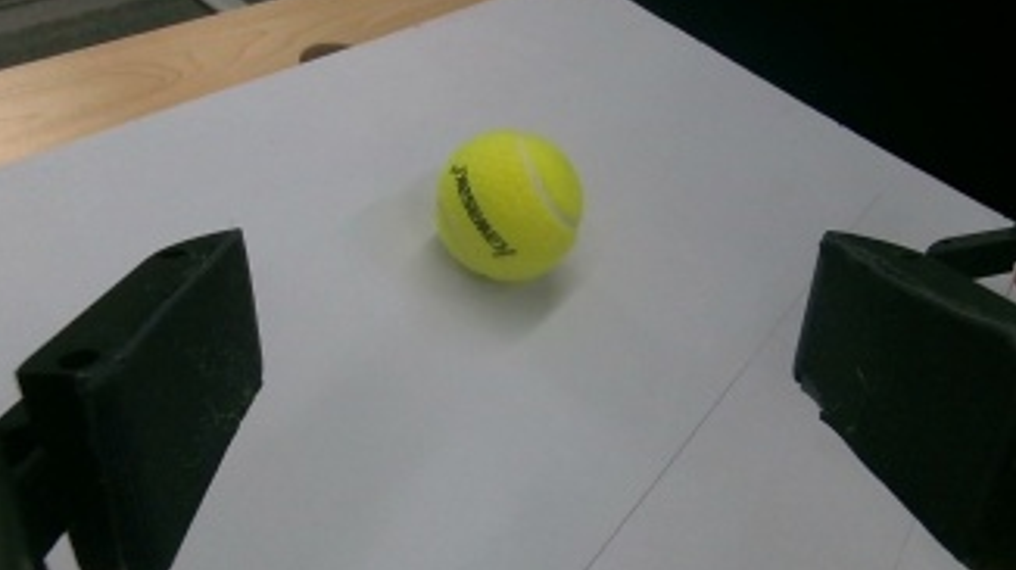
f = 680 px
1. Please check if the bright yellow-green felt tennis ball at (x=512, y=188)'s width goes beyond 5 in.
No
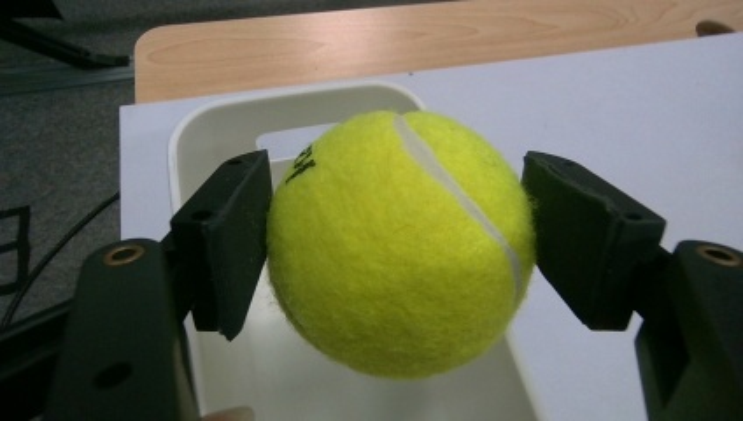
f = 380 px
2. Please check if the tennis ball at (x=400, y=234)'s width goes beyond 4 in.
No
